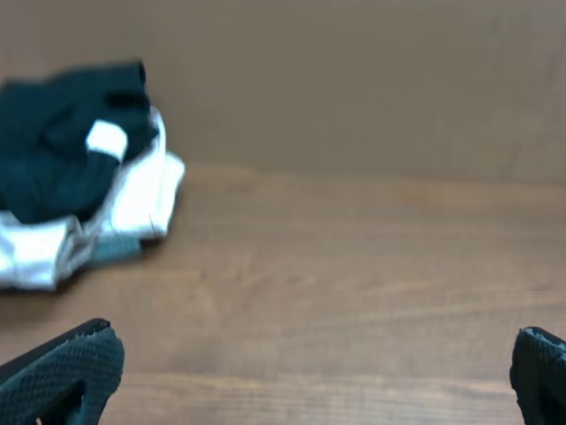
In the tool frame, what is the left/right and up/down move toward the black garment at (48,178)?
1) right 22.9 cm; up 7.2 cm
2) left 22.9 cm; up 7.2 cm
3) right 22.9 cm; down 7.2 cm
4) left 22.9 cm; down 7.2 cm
4)
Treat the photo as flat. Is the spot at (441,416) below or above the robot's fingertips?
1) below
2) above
1)
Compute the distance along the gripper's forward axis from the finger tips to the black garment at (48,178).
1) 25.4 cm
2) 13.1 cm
1)
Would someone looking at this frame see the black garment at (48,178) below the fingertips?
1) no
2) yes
1)
